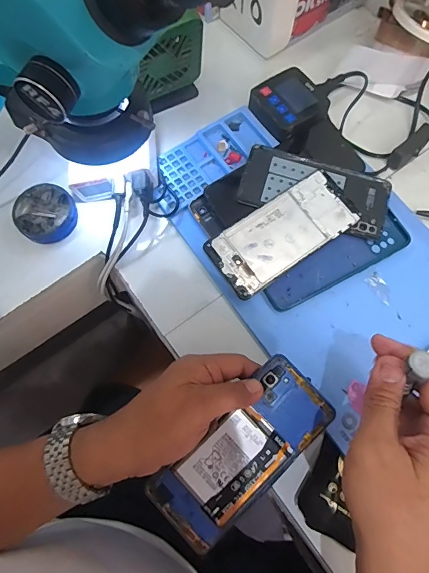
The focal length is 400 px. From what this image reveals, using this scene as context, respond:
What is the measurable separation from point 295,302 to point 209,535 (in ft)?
0.706

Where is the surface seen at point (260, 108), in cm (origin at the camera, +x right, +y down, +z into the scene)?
(5.1, -19.7, 44.2)

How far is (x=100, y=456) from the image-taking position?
292mm

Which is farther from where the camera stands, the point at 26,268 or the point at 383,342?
the point at 26,268

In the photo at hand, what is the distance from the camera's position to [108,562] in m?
0.347

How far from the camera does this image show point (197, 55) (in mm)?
440

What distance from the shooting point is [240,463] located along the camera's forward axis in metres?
0.326

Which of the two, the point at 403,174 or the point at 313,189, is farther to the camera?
the point at 403,174

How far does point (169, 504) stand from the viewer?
0.321 meters

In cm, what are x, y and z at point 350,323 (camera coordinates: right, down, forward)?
(13.4, 3.6, 39.0)

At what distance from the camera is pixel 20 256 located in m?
0.418

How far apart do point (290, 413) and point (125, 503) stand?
335 millimetres

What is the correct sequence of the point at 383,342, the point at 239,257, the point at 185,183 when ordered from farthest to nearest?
the point at 185,183
the point at 239,257
the point at 383,342

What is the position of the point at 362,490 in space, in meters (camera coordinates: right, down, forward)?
(0.089, 0.123, 0.239)

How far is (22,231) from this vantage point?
1.374ft

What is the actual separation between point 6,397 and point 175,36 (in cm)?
110.2

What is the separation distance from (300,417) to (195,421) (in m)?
0.099

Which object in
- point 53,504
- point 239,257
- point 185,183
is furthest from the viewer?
point 185,183

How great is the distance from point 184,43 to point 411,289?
0.342 m

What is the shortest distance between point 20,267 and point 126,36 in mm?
277

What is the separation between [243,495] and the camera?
0.321 meters

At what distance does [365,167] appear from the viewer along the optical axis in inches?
17.08

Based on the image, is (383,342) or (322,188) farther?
(322,188)
